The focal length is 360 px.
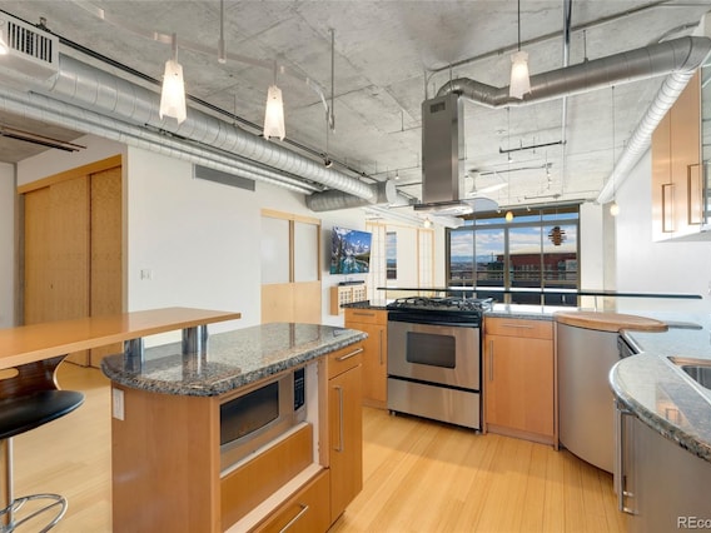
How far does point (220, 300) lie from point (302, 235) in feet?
6.86

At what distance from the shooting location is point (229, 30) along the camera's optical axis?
244 centimetres

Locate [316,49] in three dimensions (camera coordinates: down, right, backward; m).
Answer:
(-1.59, -0.29, -2.66)

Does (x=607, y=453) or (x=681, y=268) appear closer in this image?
(x=607, y=453)

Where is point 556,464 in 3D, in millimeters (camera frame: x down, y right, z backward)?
(1315, 1332, -2393)

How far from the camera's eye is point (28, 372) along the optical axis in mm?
1640

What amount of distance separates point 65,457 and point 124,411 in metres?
1.84

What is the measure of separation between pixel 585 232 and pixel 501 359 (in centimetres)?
776

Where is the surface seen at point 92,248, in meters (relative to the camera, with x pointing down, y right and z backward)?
(-0.22, -3.22, -4.45)

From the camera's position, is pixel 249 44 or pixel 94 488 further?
pixel 249 44

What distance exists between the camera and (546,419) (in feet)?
8.56

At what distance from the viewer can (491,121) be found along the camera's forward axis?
159 inches

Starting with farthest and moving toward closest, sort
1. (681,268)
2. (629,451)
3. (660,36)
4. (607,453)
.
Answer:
(681,268) > (660,36) > (607,453) > (629,451)

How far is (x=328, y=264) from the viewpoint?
23.1 feet

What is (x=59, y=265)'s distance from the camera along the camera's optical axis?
4.79m

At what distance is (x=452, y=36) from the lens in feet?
8.30

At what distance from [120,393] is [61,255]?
4.56 metres

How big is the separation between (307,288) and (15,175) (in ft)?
15.2

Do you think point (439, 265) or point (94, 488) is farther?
point (439, 265)

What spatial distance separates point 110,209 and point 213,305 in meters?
1.64

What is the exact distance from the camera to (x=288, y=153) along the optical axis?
404cm

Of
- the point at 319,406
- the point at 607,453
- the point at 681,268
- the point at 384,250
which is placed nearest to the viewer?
the point at 319,406

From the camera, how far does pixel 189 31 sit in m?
2.44
